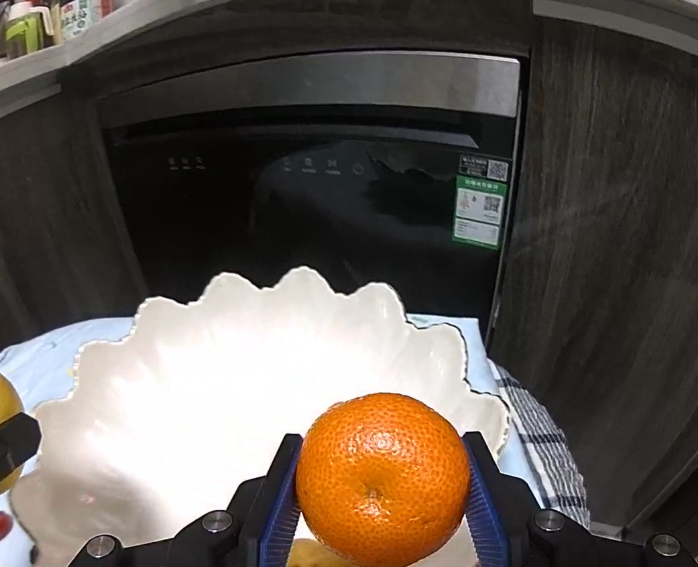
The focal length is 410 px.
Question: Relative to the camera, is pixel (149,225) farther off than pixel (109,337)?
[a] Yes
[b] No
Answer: [a] Yes

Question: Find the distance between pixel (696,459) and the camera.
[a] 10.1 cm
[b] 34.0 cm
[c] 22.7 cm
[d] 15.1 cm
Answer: [b] 34.0 cm

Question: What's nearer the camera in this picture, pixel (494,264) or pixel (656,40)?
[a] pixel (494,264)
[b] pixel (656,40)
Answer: [b] pixel (656,40)

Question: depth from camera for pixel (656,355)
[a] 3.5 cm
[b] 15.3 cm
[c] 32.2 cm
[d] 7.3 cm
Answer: [c] 32.2 cm

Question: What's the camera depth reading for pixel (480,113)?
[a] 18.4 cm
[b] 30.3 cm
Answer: [b] 30.3 cm

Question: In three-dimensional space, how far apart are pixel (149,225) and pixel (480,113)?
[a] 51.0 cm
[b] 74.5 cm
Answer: [a] 51.0 cm

